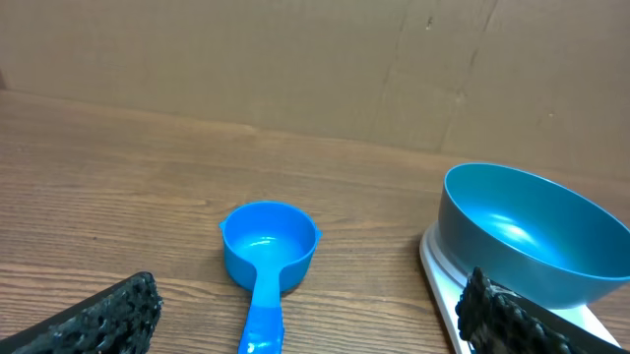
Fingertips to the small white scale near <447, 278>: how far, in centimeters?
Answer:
I estimate 25.9 cm.
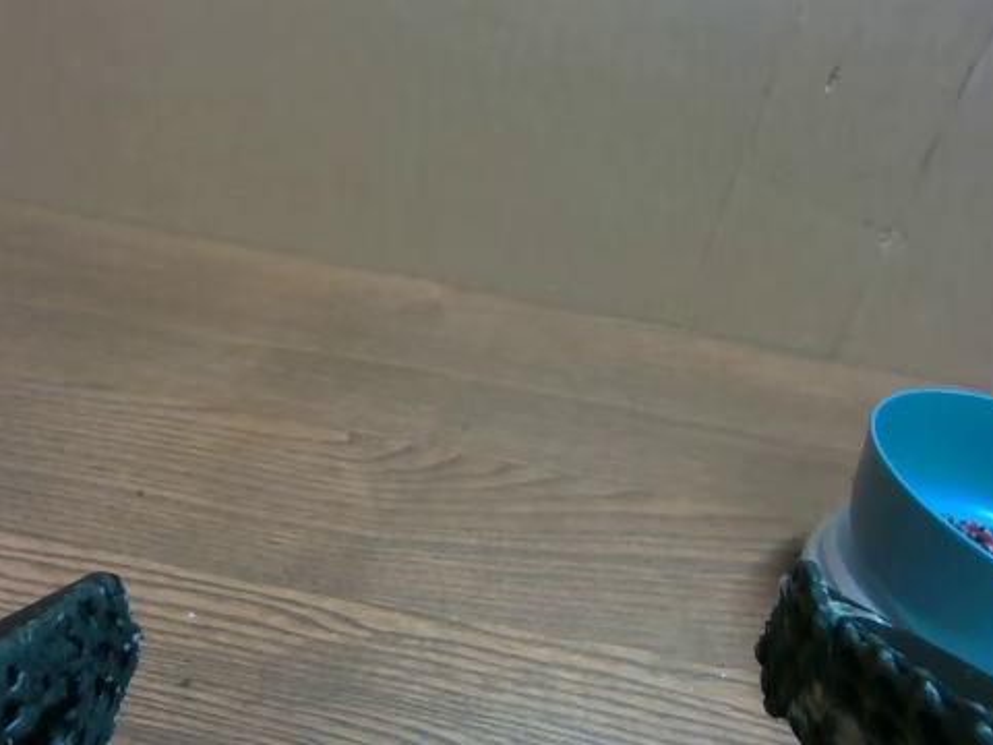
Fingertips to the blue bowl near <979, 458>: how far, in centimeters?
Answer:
I estimate 37.7 cm.
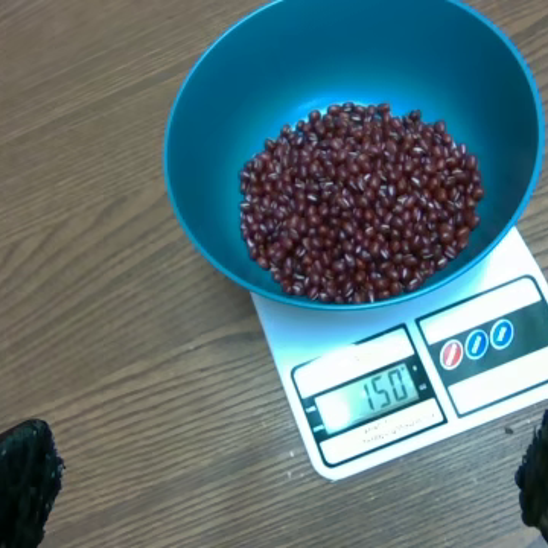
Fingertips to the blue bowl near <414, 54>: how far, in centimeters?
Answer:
I estimate 23.4 cm.
